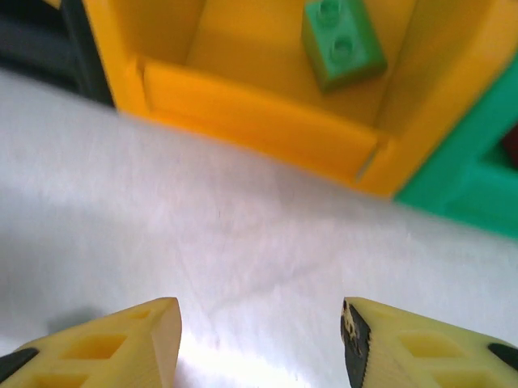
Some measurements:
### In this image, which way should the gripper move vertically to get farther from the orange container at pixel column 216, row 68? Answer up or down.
down

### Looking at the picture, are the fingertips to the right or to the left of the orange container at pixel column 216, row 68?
right

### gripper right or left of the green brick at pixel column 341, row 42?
left

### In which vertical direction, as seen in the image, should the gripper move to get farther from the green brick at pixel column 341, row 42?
down

